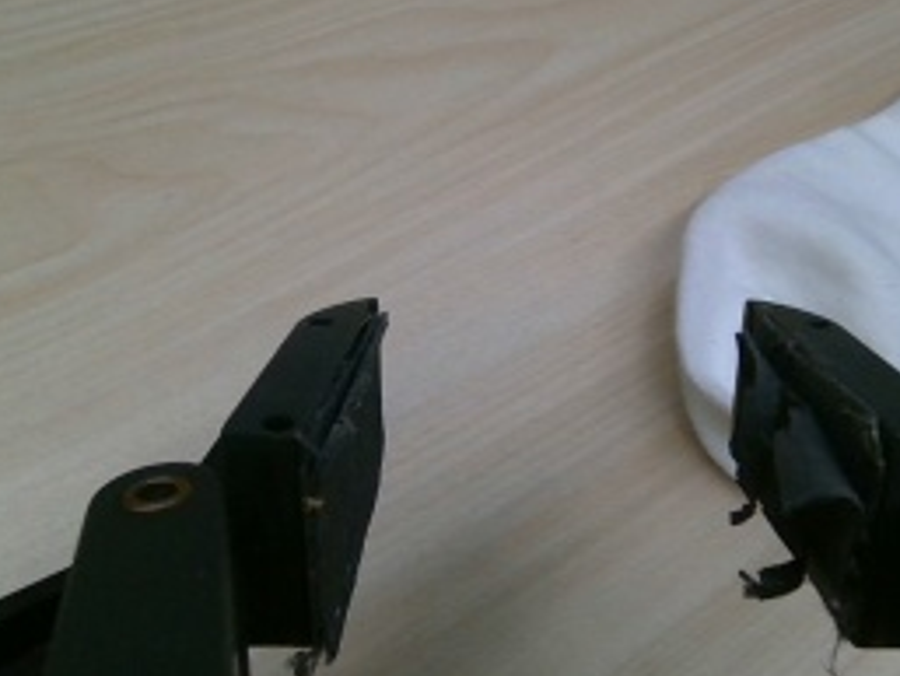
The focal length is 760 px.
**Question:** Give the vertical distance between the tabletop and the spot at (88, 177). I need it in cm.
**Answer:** 0.0

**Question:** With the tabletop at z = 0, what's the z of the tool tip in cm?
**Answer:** 3.5

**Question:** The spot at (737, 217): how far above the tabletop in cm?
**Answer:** 1.5

